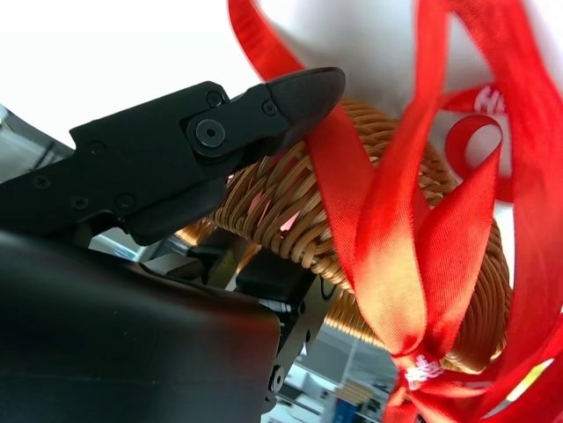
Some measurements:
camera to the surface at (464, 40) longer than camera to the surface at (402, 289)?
yes
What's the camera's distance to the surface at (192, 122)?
~7.9 centimetres
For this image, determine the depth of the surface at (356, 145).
~11.5 centimetres
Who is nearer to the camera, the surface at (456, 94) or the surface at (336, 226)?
the surface at (336, 226)
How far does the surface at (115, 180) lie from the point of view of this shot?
~7.1 centimetres
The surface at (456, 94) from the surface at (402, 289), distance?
~9.4 centimetres
